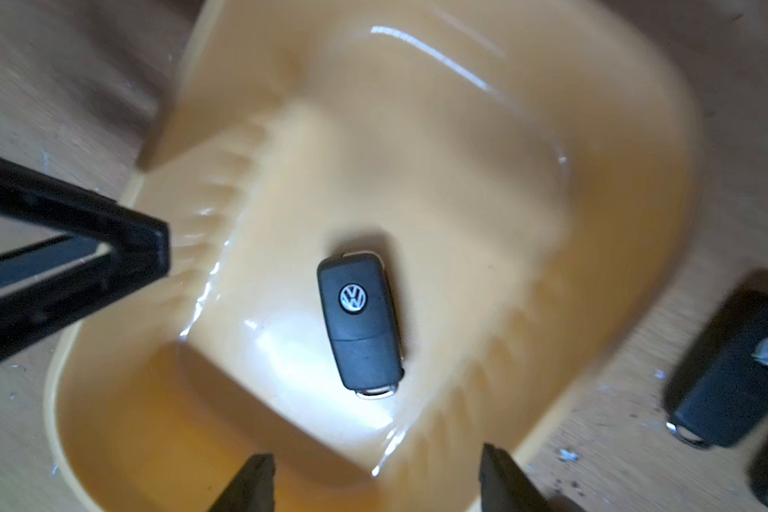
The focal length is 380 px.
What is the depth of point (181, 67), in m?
0.121
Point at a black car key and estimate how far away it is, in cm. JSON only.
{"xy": [355, 294], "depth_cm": 17.3}
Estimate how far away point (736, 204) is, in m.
0.163
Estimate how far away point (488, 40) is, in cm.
15.4
